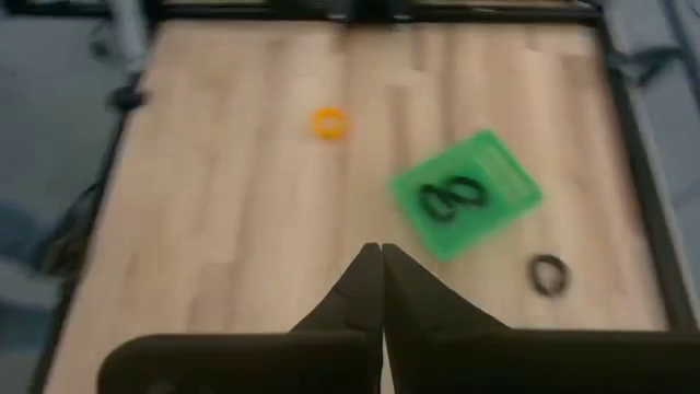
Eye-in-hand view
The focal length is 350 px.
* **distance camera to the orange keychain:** 53 cm.
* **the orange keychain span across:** 5 cm.
